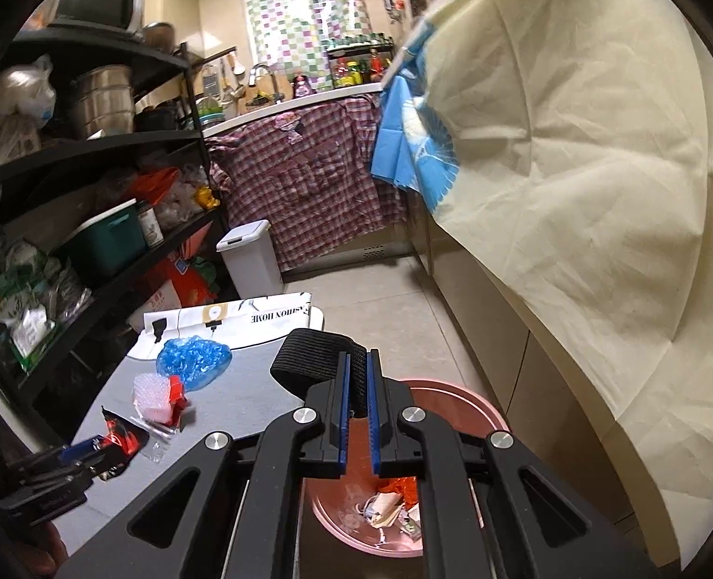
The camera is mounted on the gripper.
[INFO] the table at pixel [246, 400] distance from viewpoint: 13.8 in
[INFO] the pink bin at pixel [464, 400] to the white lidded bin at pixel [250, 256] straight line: 37.7 in
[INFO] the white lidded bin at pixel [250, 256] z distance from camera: 42.0 in
